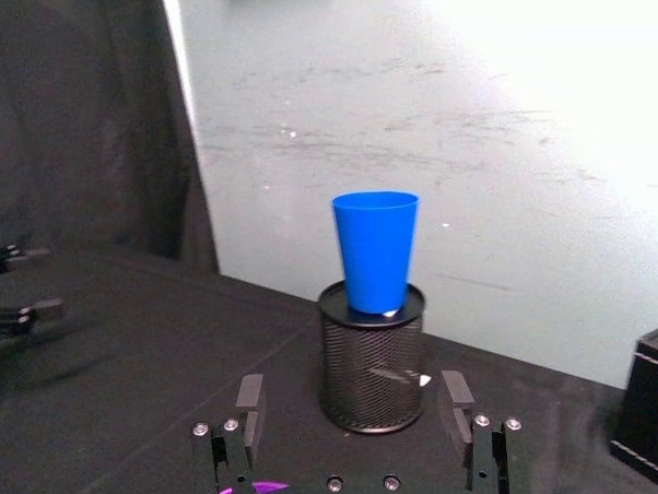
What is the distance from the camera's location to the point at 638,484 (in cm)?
28.5

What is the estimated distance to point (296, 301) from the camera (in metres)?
0.56

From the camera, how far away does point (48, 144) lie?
0.80m

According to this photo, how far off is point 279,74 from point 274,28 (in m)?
0.08

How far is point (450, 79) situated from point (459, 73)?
0.01 m

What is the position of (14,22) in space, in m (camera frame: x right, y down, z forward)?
(-0.548, -0.392, 0.736)

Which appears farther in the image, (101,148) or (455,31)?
(101,148)

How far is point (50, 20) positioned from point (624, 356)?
1.10 m

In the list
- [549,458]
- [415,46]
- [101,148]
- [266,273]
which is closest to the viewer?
[549,458]

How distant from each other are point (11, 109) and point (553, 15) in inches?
34.23

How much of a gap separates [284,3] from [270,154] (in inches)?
11.12

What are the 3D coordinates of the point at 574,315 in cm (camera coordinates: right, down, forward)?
(36.0, 10.1, 63.4)

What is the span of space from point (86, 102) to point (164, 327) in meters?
0.57

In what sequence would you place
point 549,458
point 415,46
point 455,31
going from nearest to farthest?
point 549,458
point 455,31
point 415,46

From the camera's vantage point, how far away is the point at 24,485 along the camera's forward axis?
0.30 meters

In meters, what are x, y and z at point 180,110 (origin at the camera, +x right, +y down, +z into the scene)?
(-0.343, -0.316, 0.989)

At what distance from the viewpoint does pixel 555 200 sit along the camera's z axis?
0.60 m

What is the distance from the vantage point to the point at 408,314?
1.037ft

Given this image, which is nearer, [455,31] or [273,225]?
[455,31]

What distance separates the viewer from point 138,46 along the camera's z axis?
0.90 m

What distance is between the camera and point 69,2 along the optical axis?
31.12 inches

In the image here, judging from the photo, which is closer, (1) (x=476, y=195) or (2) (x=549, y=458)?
(2) (x=549, y=458)

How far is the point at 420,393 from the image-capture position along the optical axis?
1.161ft
